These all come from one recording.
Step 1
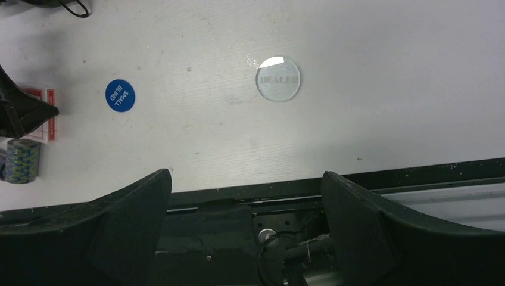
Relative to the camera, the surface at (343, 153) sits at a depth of 340 millimeters.
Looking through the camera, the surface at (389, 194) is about 340 millimeters away.
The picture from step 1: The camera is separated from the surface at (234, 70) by 348 millimeters.
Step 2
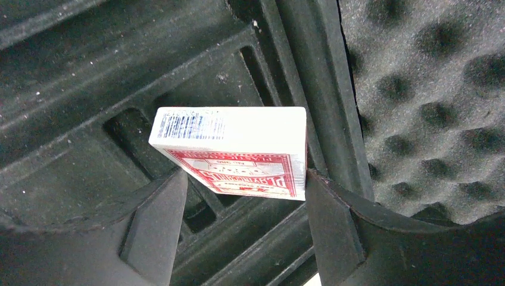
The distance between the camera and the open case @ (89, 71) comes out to 131 millimeters.
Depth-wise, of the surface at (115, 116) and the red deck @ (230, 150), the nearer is the red deck @ (230, 150).
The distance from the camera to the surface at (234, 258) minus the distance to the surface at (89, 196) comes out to 57 millimeters.
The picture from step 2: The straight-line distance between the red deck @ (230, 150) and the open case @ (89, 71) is 89 millimeters.
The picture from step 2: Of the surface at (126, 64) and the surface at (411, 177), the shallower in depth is the surface at (126, 64).
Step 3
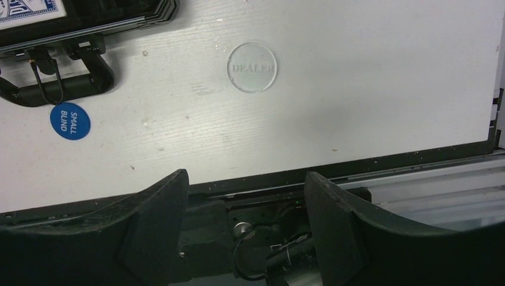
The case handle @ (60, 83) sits 290 millimeters from the camera.
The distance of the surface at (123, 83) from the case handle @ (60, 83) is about 65 millimeters.
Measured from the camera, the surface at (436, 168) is 344 millimeters away.
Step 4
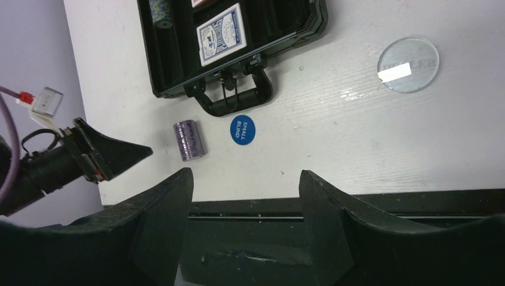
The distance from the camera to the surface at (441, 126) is 263 millimeters.
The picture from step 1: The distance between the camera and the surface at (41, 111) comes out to 382 millimeters.
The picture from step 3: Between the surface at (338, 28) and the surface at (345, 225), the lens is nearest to the surface at (345, 225).
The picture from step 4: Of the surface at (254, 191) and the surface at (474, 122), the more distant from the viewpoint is the surface at (254, 191).
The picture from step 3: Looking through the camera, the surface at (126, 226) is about 74 millimeters away.
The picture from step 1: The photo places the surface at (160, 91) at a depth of 375 millimeters.
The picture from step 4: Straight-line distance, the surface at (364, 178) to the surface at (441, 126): 98 millimeters.
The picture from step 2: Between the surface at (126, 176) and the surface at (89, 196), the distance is 24 millimeters.
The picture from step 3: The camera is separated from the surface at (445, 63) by 298 millimeters.
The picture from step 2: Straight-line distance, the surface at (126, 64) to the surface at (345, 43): 124 millimeters.
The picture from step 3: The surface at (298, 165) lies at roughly 345 millimeters from the camera.
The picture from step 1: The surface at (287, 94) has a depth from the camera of 339 millimeters.
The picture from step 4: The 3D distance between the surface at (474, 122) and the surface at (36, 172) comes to 530 millimeters.
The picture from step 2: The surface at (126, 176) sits 153 millimeters from the camera.
